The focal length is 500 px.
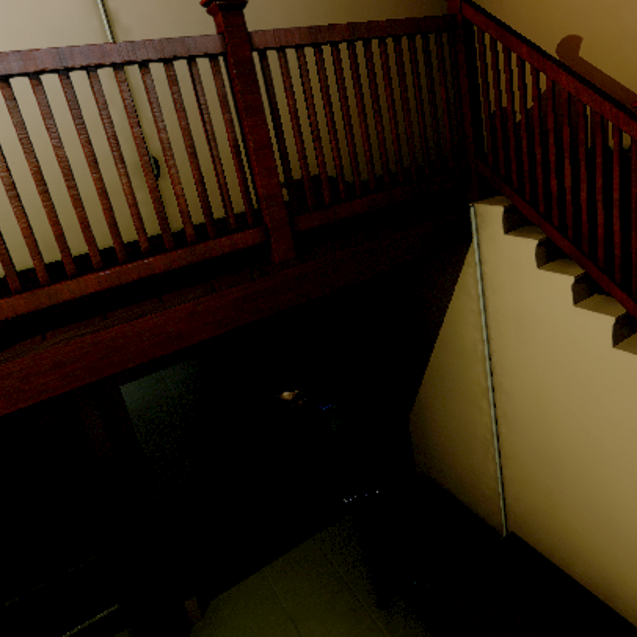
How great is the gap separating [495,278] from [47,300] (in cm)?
206

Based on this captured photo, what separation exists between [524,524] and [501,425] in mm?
688

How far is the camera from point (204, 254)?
2038 mm

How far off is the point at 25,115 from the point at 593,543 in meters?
3.91

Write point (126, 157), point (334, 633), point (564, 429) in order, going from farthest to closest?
point (334, 633), point (126, 157), point (564, 429)

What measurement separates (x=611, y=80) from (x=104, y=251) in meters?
3.48

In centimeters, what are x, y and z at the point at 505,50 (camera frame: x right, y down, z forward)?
(87, -124, 213)

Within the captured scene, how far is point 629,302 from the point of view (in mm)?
2048

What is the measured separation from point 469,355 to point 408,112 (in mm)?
1530

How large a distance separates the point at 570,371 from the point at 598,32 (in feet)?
7.64

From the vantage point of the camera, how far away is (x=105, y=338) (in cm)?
194

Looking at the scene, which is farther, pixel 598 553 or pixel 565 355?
pixel 598 553

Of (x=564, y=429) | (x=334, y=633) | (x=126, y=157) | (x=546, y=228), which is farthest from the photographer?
(x=334, y=633)

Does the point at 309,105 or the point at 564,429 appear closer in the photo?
the point at 309,105

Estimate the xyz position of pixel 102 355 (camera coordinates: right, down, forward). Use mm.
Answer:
(-788, 122, 1957)

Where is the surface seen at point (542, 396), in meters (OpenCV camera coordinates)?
(1.21, 0.40, 2.65)

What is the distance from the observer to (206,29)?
3.13 metres

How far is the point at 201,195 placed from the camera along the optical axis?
1988 mm

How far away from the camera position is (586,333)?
2244 mm

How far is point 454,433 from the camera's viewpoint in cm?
357

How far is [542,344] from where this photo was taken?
2.51m

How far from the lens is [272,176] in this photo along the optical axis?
2.07 m

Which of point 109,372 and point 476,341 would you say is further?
point 476,341
